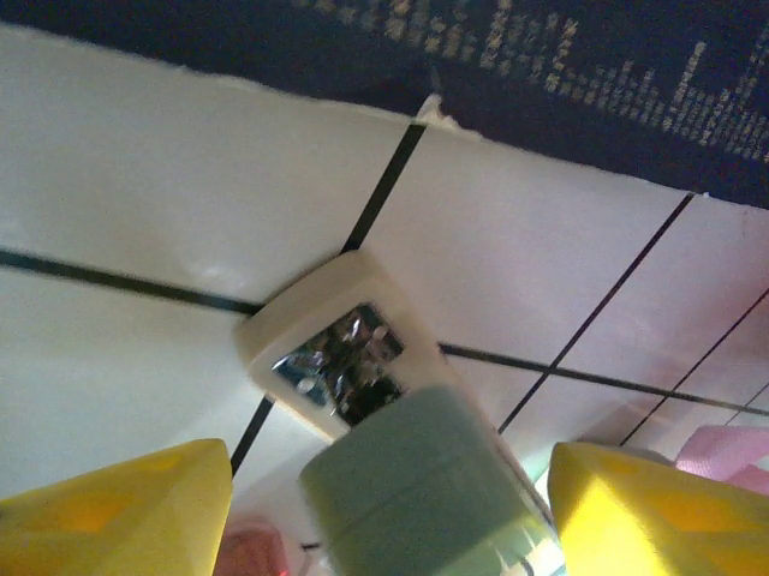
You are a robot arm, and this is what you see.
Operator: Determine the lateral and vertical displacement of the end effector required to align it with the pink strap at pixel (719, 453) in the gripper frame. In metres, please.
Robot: Aligning the claw with the pink strap at pixel (719, 453) in the end effector's frame takes 0.127 meters to the right and 0.063 meters down.
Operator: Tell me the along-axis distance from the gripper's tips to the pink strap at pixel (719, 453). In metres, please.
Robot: It's 0.065 meters.
